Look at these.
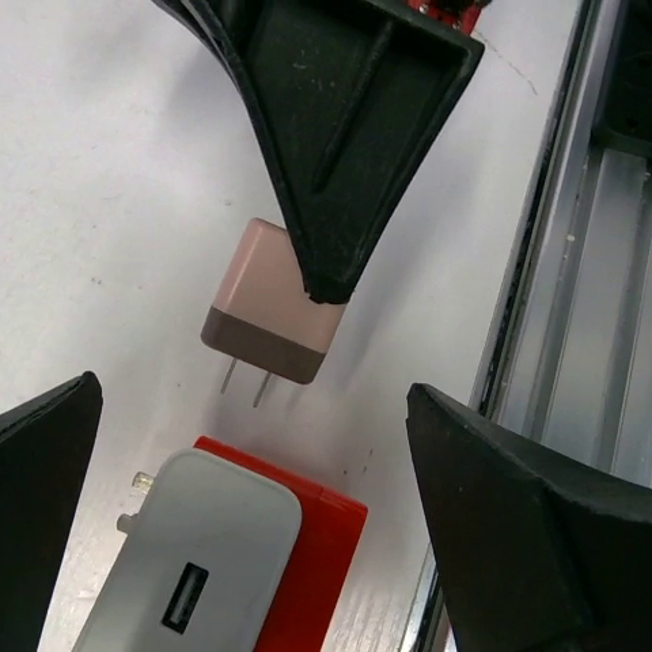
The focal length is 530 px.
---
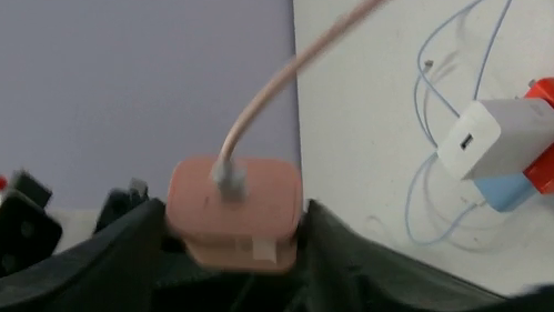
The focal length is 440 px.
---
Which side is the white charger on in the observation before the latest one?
Left.
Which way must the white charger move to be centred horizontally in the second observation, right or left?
Left.
